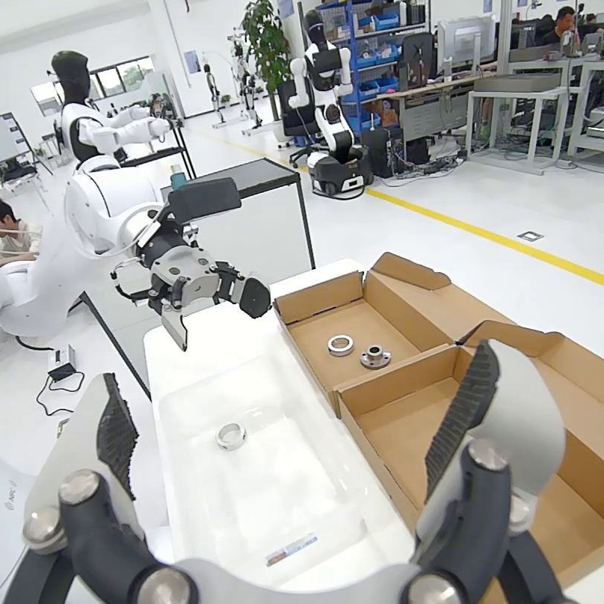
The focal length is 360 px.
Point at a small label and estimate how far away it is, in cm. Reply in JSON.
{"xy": [300, 545], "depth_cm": 44.1}
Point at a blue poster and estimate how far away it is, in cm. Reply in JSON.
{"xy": [289, 5], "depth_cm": 425.9}
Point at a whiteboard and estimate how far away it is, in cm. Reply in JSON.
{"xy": [1, 139], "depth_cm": 405.6}
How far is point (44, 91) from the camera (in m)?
4.96
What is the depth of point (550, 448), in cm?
7.5
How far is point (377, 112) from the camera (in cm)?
404.6
